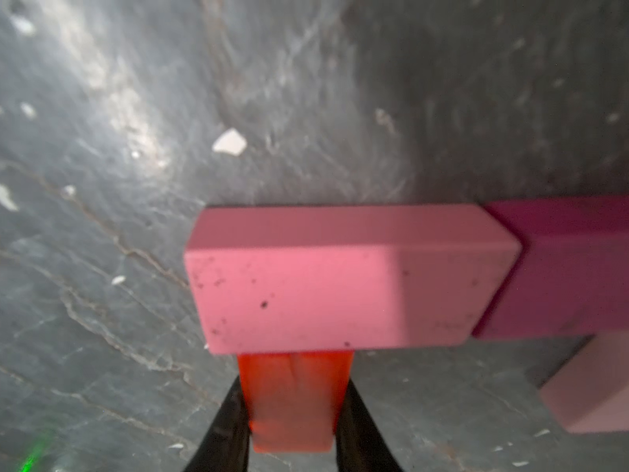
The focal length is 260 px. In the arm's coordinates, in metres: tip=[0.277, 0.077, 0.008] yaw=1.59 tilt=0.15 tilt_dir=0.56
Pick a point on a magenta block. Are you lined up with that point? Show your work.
Magenta block: pixel (593, 278)
Going straight down, the gripper lands at: (297, 387)
Error right in the image ≈ 0.057 m
Error up in the image ≈ 0.060 m
Image right, in the arm's axes = (cos(yaw), sin(yaw)) = (cos(1.59), sin(1.59)) = (-0.019, 1.000)
Image up, in the arm's axes = (-sin(yaw), cos(yaw)) = (-1.000, -0.019)
Move = error right × image right + error up × image up = 0.057 × (-0.019, 1.000) + 0.060 × (-1.000, -0.019) = (-0.061, 0.056) m
Target = tip + move = (0.277, 0.077) + (-0.061, 0.056) = (0.216, 0.133) m
Distance to move = √((-0.061)² + 0.056²) = 0.083 m
Lined up (within 0.02 m)? 0.083 ≥ 0.02, so no
